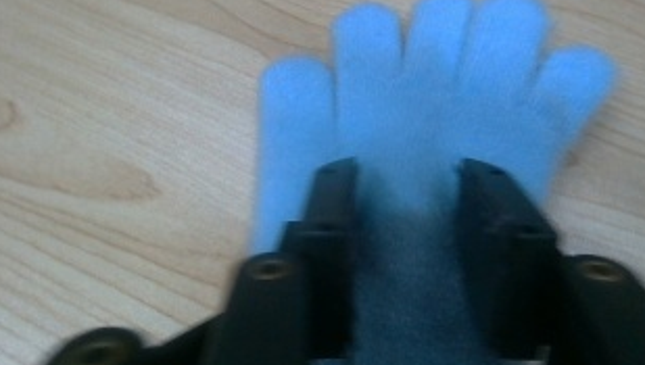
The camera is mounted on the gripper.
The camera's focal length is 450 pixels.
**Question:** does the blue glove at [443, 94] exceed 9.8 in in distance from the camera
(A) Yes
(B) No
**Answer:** (B)

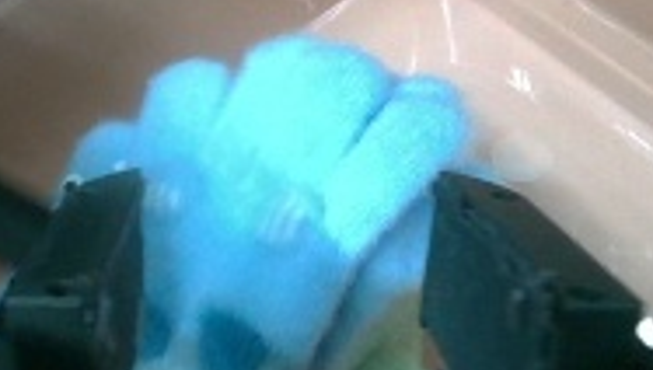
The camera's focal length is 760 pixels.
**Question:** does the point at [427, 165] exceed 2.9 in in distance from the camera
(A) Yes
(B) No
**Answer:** (A)

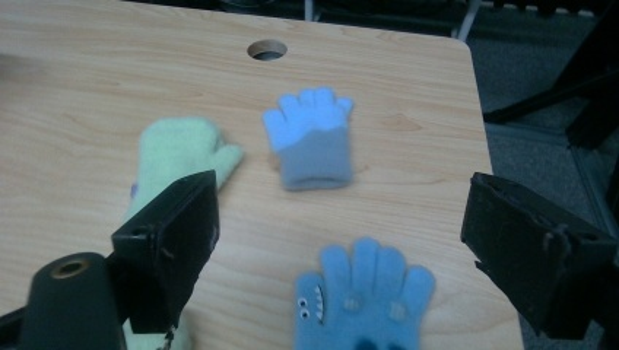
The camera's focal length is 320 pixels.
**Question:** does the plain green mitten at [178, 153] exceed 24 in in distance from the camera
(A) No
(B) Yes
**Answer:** (A)

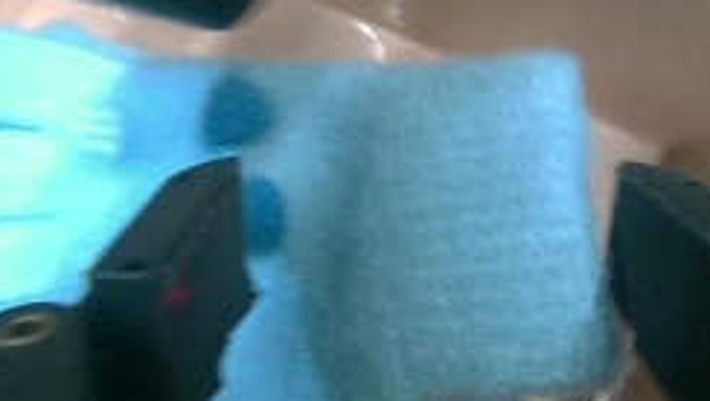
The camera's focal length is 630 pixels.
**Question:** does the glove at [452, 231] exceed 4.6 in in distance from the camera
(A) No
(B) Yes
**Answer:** (A)

